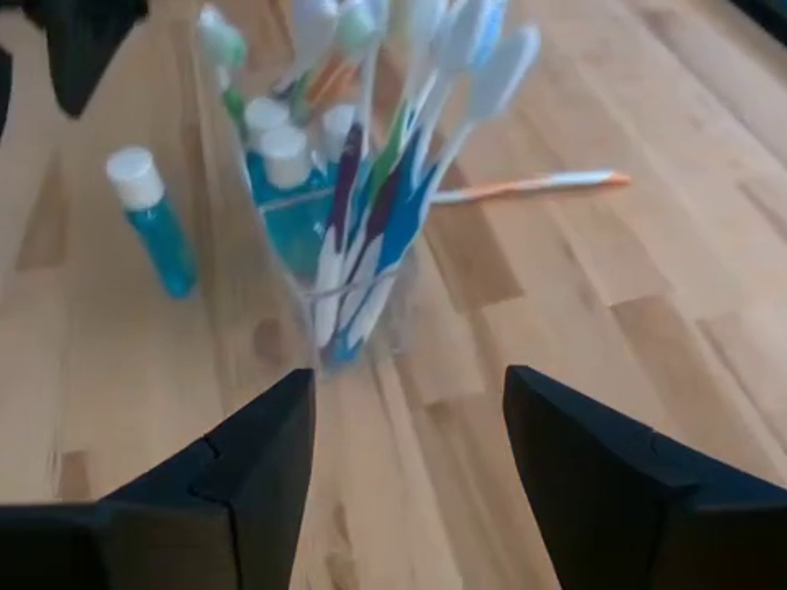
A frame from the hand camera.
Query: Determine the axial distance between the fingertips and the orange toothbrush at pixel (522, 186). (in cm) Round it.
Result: 27 cm
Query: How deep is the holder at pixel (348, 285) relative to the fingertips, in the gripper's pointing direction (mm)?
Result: 134 mm
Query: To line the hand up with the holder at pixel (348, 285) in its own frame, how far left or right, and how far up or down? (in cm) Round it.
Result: left 2 cm, down 3 cm
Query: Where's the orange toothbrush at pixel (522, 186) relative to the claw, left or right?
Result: right
